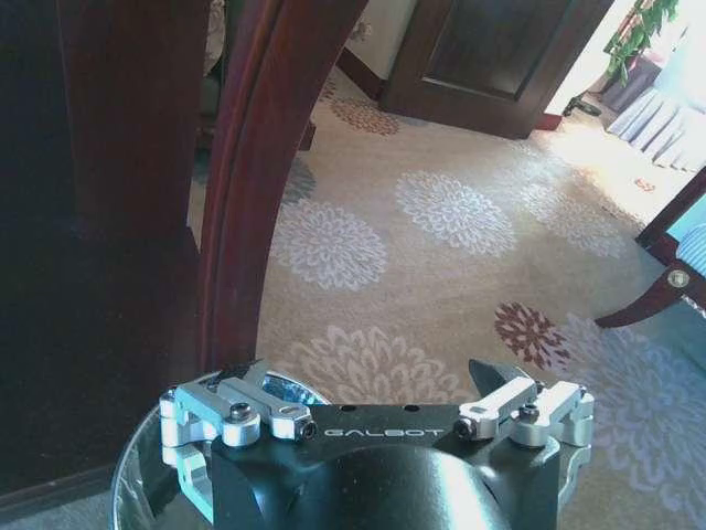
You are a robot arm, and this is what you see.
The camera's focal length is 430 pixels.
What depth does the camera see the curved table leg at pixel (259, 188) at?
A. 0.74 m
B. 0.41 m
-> B. 0.41 m
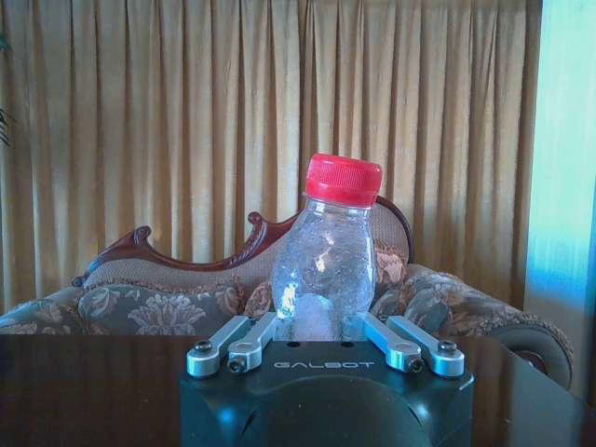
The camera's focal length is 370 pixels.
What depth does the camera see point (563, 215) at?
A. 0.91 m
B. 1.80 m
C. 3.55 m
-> B. 1.80 m
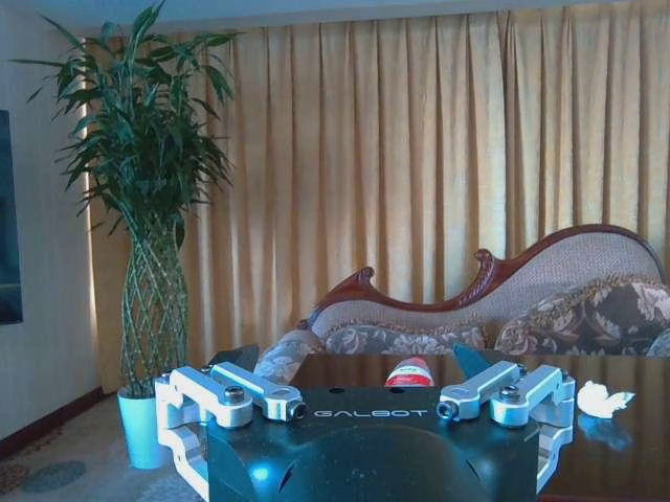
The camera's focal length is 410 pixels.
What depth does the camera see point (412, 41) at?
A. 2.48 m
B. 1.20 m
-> A. 2.48 m
